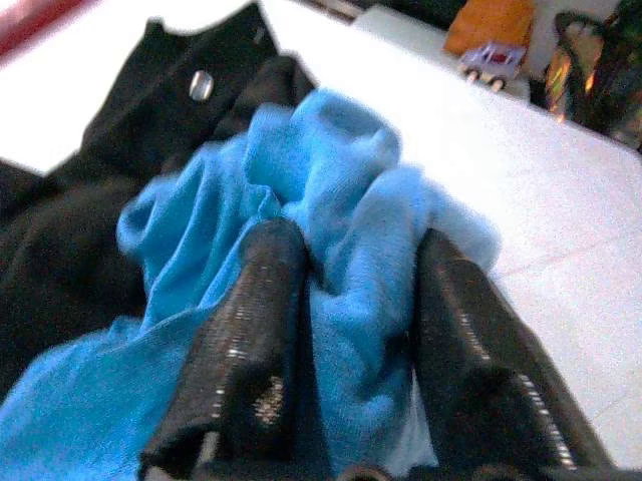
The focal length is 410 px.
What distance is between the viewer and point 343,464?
0.07 m

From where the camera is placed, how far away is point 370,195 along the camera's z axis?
89mm

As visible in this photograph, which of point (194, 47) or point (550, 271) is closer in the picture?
point (194, 47)

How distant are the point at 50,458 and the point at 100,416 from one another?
0.01 meters

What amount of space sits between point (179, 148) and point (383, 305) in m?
0.20

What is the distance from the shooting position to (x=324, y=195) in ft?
0.30

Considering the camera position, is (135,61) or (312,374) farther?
(135,61)

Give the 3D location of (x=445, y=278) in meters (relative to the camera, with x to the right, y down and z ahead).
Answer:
(0.022, 0.007, 0.071)

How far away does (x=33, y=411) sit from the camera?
7.9 centimetres

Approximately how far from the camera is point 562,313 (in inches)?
12.65

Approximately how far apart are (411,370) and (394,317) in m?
0.01

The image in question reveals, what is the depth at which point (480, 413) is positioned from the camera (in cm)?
6.2

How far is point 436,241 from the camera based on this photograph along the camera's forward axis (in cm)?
8.1

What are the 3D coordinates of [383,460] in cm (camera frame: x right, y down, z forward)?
(1.1, 3.9, 7.1)

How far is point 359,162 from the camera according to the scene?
98mm

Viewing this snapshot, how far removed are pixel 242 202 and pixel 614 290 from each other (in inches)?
14.95

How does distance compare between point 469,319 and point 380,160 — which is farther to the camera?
point 380,160

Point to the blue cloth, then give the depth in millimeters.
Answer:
(331, 149), 103 millimeters
